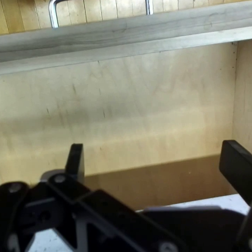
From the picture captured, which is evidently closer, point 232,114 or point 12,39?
point 12,39

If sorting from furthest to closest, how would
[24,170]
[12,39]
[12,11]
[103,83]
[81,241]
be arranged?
[12,11] > [24,170] > [103,83] > [12,39] > [81,241]

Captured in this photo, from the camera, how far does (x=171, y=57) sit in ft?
1.09

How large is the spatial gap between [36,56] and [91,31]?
1.95 inches

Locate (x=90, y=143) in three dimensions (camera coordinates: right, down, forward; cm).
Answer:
(-5.0, 2.5, 35.9)

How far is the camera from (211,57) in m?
0.34

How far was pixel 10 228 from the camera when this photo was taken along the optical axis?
0.265 ft

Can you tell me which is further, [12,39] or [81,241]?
[12,39]

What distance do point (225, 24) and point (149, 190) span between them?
26.6cm

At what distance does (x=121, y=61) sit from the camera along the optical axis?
0.32 meters

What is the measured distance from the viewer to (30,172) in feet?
1.18

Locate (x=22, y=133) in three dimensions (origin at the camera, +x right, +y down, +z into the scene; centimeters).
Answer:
(-14.0, 1.0, 33.7)

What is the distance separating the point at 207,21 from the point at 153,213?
178 millimetres

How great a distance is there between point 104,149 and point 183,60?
0.16 m

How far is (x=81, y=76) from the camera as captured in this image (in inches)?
12.62

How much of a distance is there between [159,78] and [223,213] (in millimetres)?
261

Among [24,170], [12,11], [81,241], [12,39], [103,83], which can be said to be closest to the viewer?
[81,241]

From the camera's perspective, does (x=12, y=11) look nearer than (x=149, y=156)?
No

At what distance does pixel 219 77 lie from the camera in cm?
35.3

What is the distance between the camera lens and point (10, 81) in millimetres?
307

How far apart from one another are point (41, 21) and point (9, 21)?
116 millimetres

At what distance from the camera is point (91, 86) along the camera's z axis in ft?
1.07

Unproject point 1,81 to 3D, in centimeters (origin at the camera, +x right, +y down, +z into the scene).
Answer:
(-15.4, -5.5, 30.6)
